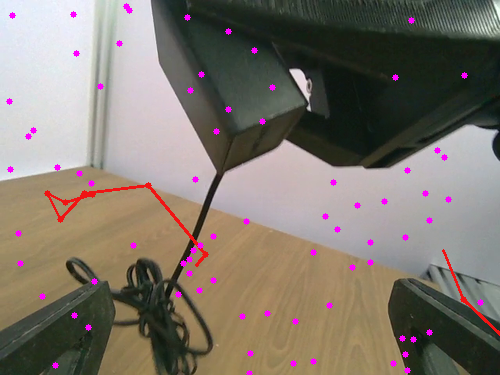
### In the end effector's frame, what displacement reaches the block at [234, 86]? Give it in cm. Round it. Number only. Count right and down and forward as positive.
[+0, -6, +1]

